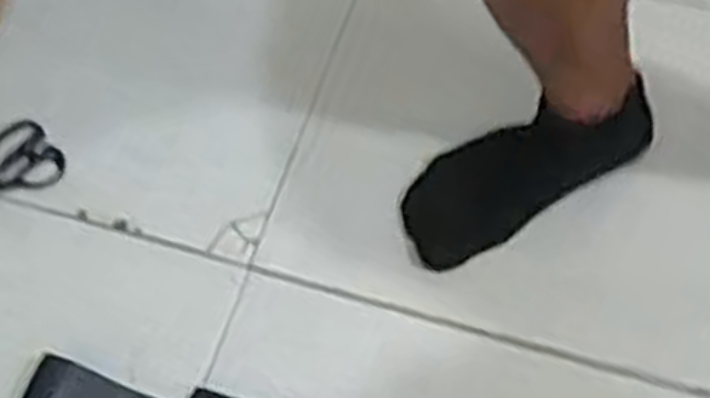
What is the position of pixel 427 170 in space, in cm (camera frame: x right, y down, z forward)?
(6.6, -2.7, 97.8)

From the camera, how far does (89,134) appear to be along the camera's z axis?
1017 millimetres

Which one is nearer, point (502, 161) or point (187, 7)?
point (502, 161)

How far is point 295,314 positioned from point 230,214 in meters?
0.108

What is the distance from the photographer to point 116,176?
988 millimetres

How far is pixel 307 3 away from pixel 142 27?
0.575 feet

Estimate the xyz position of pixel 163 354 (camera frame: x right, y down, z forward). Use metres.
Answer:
(-0.163, 0.132, 0.897)

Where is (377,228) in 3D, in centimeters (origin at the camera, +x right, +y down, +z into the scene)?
(2.0, 2.7, 97.4)

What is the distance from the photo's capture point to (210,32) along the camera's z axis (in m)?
1.073

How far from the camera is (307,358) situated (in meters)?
0.945

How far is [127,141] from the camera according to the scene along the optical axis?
100.8 cm

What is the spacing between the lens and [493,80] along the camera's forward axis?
988 mm

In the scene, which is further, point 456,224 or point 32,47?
point 32,47

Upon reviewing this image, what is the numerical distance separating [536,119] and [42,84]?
489 millimetres

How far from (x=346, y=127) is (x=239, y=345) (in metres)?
0.237

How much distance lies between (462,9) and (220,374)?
1.389 ft

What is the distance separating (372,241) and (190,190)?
0.175 metres

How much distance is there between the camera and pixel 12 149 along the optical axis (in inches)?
39.48

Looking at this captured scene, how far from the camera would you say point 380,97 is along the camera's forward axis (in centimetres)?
102.1

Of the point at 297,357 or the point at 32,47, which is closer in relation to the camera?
the point at 297,357

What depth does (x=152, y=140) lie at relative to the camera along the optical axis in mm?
1009
